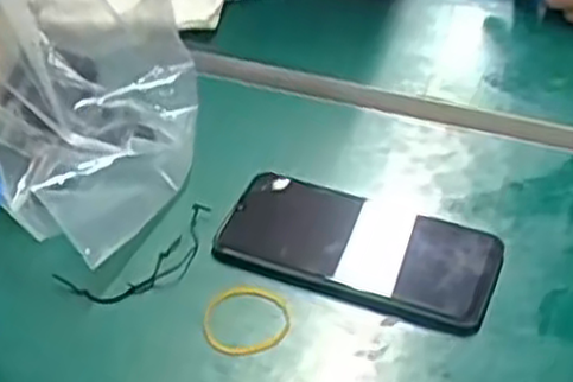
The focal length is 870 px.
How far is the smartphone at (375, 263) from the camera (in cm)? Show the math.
Edges: (229, 215), (494, 290)
Real size parallel to the image plane: about 15.5 cm
Apparent size = sqrt((494 - 229)^2 + (290 - 215)^2) = 275 px
Depth = focal length * real size / apparent size = 870 * 15.5 / 275 = 49.0 cm
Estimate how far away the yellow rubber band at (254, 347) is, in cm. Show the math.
Edges: (202, 321), (291, 321)
Real size parallel to the image plane: about 4.8 cm
Apparent size = 291 - 202 = 89 px
Depth = focal length * real size / apparent size = 870 * 4.8 / 89 = 46.9 cm
